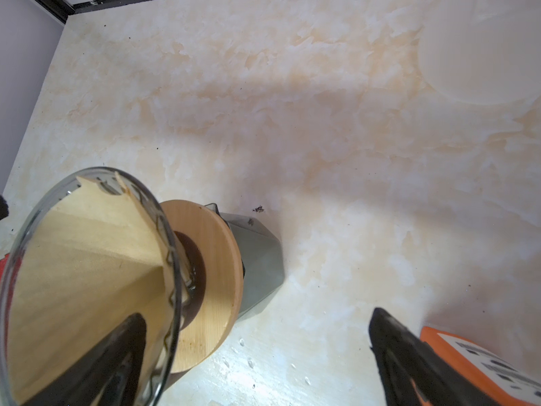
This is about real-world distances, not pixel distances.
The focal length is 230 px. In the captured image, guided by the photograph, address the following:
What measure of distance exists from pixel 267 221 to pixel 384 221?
0.112 meters

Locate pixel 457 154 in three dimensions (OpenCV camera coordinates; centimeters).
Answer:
(16.1, -4.0, 20.7)

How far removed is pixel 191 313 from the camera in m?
0.139

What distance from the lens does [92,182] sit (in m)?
0.102

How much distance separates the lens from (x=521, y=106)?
199 millimetres

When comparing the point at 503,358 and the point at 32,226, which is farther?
the point at 503,358

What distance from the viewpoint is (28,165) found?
40.2 cm

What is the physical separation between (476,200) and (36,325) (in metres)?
0.305

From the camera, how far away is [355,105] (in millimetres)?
239

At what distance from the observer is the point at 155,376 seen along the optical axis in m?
0.076

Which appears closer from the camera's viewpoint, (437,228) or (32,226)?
(32,226)

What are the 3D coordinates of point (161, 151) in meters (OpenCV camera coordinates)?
(-0.155, -0.068, 0.308)

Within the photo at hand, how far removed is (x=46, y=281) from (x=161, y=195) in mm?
190

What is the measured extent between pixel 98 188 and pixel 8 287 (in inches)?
2.64

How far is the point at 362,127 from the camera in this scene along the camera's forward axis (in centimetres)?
23.3

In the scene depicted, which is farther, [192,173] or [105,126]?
[105,126]

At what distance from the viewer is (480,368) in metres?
0.135

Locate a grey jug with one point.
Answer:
(261, 259)
